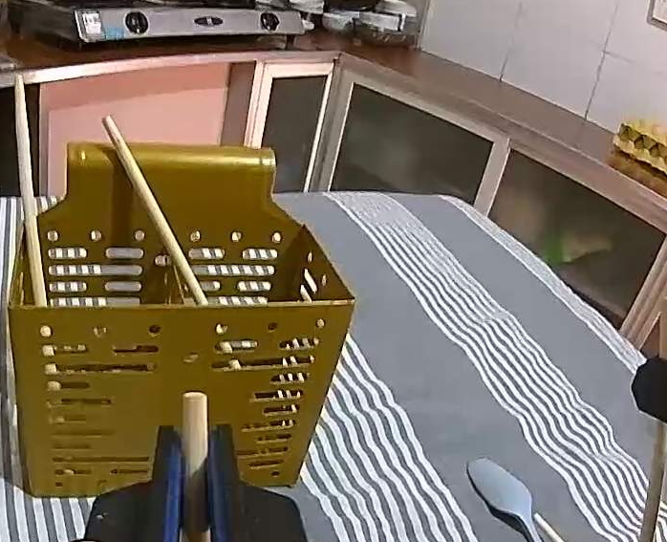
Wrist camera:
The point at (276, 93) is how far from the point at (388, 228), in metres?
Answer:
0.99
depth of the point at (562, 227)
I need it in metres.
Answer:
1.43
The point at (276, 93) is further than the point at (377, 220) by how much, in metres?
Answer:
0.86
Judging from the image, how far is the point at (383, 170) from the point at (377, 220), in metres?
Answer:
1.08
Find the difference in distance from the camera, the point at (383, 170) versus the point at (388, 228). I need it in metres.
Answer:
1.06
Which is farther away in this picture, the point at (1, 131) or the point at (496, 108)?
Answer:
point at (496, 108)
